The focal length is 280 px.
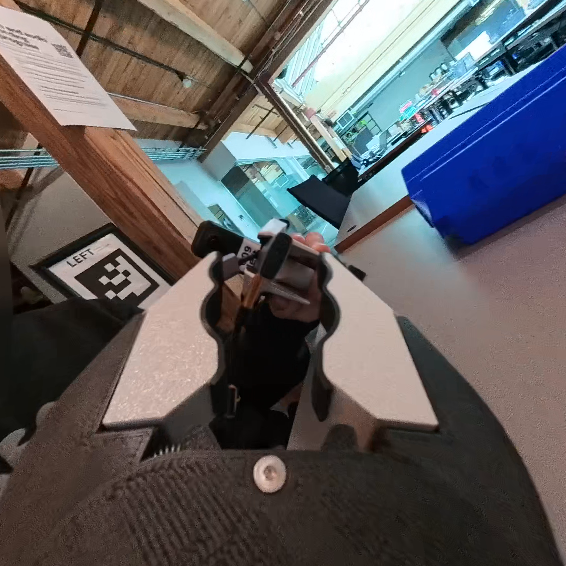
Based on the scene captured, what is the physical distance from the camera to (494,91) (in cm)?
108.4

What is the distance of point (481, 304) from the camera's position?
25.8 cm

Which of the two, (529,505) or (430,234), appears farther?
(430,234)

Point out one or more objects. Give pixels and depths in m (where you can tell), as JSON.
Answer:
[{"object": "wooden post", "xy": [99, 161], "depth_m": 0.789}, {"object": "orange-collared cable", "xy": [250, 291]}, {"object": "black-and-white marker board", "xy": [110, 277], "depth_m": 0.708}, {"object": "blue bin", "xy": [500, 179], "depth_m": 0.309}]

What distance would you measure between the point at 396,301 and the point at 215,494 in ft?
1.159

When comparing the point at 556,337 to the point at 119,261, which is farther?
the point at 119,261

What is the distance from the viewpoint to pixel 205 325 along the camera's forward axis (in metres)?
0.087

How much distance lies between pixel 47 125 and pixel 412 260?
103.9cm

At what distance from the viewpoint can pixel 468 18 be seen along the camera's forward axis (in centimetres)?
482.2

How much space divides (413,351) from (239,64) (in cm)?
530.5

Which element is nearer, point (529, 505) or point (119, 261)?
point (529, 505)

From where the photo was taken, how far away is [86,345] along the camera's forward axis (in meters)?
0.354

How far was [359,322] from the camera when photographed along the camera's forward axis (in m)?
0.090

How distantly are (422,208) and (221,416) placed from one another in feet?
1.279

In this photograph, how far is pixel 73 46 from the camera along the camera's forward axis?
2513mm

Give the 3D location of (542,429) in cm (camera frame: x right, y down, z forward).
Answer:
(13.4, 7.6, 15.4)

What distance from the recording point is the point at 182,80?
12.580ft

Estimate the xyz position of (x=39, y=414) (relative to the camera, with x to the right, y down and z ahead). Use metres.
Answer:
(-0.249, 0.134, 0.276)
